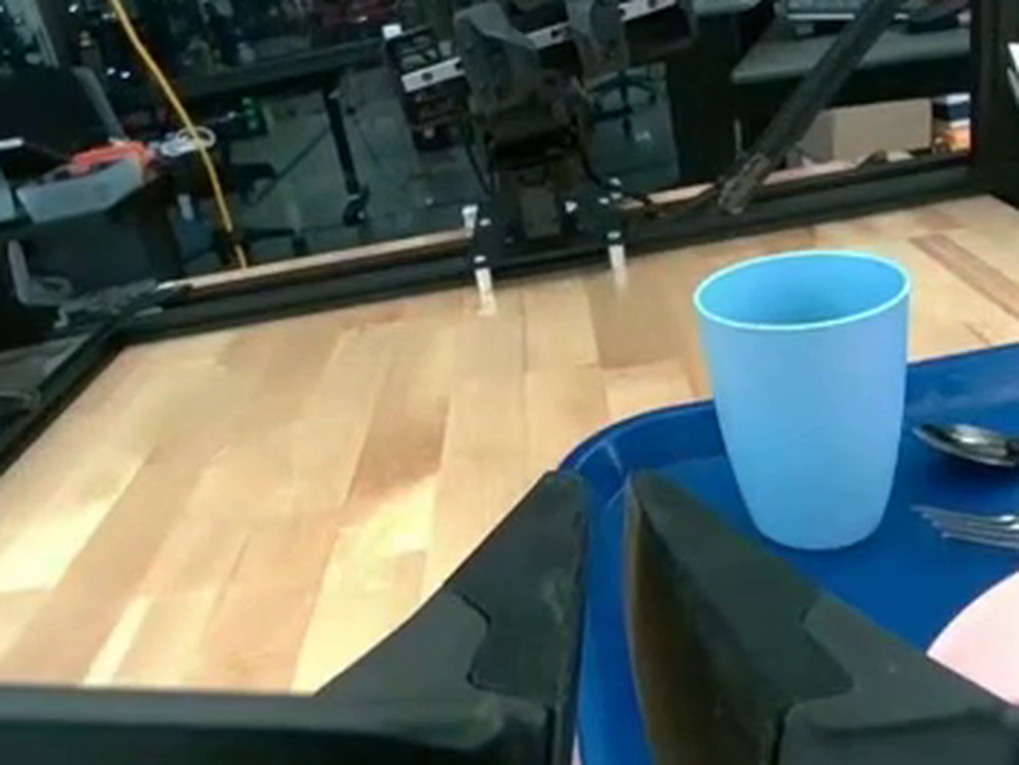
Input: gripper aperture needed for the cup @ (841, 368)?
Output: About 0.067 metres.
Input: How much length does the cup @ (841, 368) have?
Output: About 0.116 metres.
